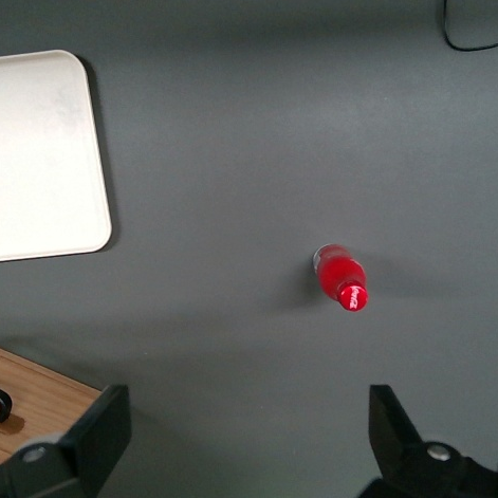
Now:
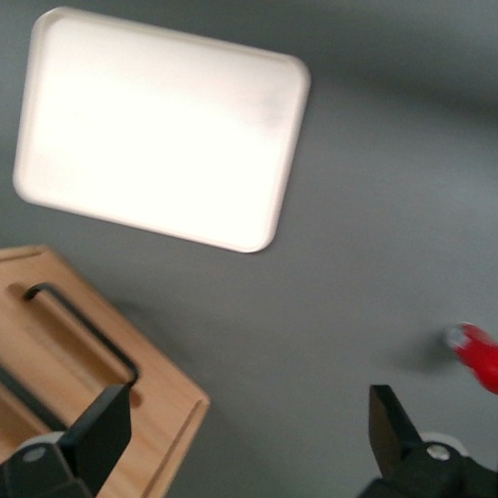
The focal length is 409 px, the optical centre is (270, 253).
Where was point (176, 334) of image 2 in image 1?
[65, 351]
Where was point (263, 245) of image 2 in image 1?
[109, 238]
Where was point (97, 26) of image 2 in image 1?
out of view
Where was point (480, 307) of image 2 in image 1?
[334, 225]
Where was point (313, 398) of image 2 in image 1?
[214, 366]
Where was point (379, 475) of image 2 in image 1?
[305, 417]
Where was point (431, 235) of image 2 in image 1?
[261, 172]
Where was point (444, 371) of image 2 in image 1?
[325, 298]
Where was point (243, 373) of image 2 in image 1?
[141, 366]
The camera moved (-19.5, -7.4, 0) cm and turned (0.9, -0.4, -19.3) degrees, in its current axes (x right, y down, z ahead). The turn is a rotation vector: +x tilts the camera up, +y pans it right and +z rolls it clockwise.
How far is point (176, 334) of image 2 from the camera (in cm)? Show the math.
Same point in image 1: (65, 351)
Lens distortion: small
Corrected for the turn = (65, 351) rotated by (-0.9, 0.4, 19.3) degrees = (46, 284)
Shift in x = 46 - 176 = -130 px
Pixels from centre = 46 - 270 = -224 px
Depth = (focal length · move right - pixels from centre · move ahead) / shift = (409 · (-19.5) - (-224) · 0) / (-130) = (-7975.5 - 0) / (-130) = -7975.5 / (-130) = 61.4 cm
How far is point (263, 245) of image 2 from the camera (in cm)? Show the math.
Same point in image 1: (109, 238)
Lens distortion: small
Corrected for the turn = (109, 238) rotated by (-0.9, 0.4, 19.3) degrees = (125, 193)
Shift in x = 125 - 263 = -138 px
Pixels from centre = 125 - 270 = -145 px
Depth = (focal length · move right - pixels from centre · move ahead) / shift = (409 · (-19.5) - (-145) · 0) / (-138) = (-7975.5 - 0) / (-138) = -7975.5 / (-138) = 57.8 cm
